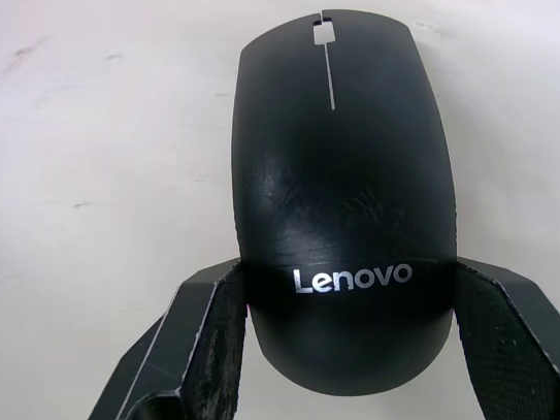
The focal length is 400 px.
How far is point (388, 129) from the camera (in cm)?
9.3
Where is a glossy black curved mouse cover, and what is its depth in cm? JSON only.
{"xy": [343, 196], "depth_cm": 8.7}
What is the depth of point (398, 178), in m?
0.089
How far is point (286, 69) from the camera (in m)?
0.102
